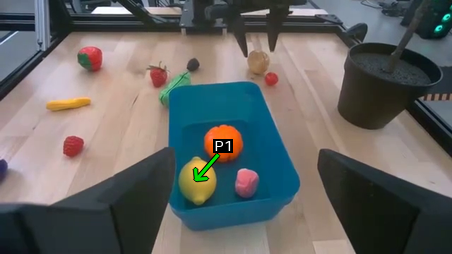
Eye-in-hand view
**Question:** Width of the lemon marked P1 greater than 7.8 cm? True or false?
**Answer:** False

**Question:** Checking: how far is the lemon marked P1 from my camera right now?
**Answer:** 25.2 cm or so.

